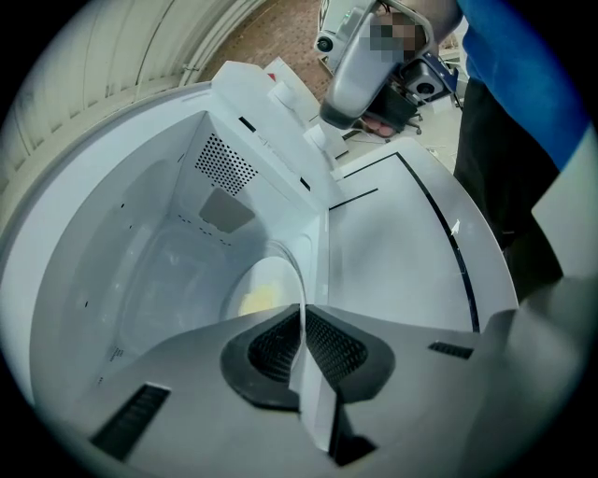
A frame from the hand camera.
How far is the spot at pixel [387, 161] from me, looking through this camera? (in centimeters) ~22.5 cm
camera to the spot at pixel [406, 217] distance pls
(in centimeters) ~16.1 cm
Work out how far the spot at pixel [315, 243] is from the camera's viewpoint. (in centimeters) ~17.5 cm
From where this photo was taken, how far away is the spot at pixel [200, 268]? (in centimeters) ~27.3 cm
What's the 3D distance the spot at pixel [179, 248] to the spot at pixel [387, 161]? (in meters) ~0.457 m
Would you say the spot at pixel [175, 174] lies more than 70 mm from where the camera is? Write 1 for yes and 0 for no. 1
